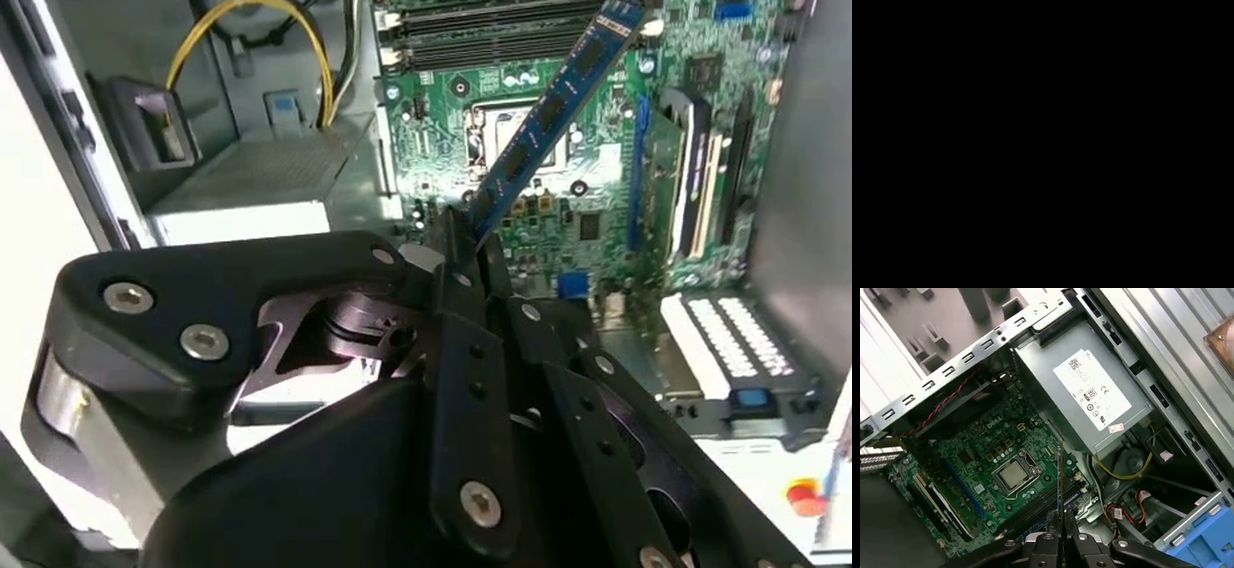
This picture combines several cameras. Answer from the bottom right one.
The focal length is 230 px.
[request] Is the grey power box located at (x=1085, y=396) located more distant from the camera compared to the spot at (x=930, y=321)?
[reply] No.
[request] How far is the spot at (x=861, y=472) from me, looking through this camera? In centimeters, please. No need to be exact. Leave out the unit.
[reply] 30
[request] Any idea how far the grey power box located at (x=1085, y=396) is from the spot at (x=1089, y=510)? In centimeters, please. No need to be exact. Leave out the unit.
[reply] 22
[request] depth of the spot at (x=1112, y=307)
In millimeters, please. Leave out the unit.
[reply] 221
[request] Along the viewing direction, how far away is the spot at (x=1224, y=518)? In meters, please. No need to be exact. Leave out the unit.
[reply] 0.22
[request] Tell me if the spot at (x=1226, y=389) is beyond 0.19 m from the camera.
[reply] Yes.
